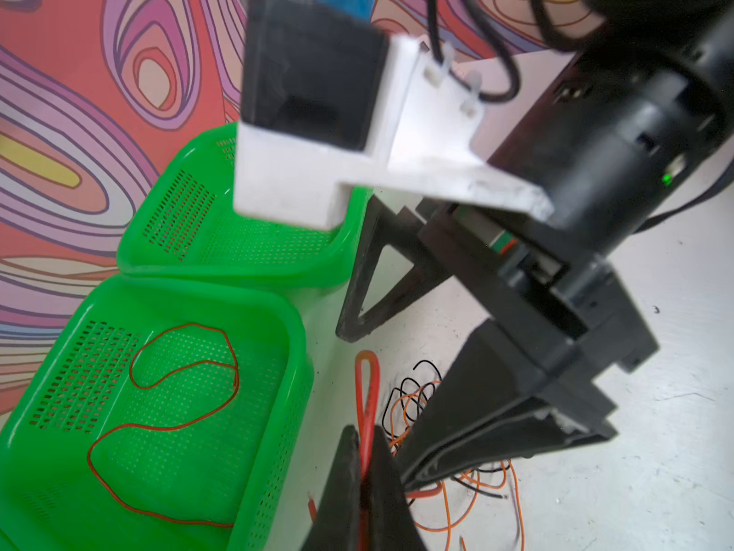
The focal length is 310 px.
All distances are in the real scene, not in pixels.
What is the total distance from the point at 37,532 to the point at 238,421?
0.187 meters

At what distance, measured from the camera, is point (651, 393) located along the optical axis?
262 millimetres

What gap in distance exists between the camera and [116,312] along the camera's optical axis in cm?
43.6

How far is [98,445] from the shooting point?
0.415m

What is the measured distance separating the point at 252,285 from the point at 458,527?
0.286 metres

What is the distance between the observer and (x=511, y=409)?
3.46 inches

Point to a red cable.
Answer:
(368, 396)

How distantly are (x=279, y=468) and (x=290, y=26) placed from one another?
0.326 m

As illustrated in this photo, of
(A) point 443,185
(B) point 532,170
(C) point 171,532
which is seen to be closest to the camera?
(A) point 443,185

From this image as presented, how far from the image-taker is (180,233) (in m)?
0.504

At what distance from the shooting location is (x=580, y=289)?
0.077 meters

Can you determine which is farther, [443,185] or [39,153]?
[39,153]

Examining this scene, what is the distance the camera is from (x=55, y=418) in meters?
0.389

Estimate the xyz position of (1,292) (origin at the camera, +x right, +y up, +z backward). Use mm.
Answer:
(-452, -20, -369)

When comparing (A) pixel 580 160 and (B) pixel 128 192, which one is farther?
(B) pixel 128 192

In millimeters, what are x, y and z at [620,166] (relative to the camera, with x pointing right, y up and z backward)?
(78, 32, -97)

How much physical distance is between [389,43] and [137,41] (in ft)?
1.963

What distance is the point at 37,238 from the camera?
391mm
